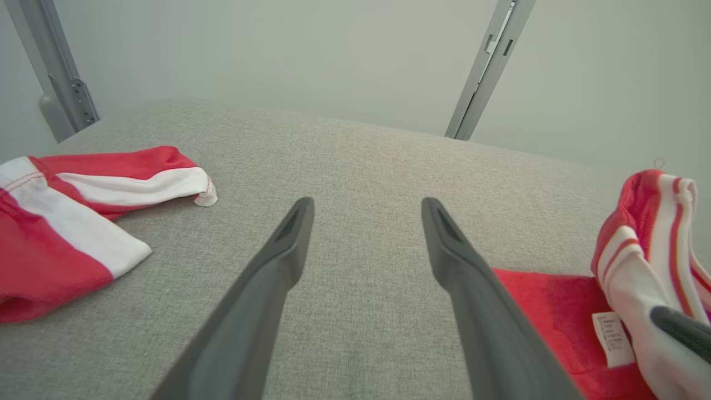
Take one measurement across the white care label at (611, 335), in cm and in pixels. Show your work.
Physical span: about 3.2 cm
Opposite edges: (603, 312), (622, 365)
Span in pixels = sqrt((622 - 603)^2 + (365 - 312)^2) = 56 px
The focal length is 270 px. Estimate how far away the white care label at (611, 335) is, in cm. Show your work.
Depth = focal length * physical span / span in pixels = 270 * 3.2 / 56 = 15.4 cm
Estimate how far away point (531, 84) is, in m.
0.653
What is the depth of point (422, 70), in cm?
64.6
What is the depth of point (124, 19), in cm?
58.3
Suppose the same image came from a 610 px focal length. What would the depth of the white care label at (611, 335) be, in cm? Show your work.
Depth = focal length * physical span / span in pixels = 610 * 3.2 / 56 = 34.9 cm
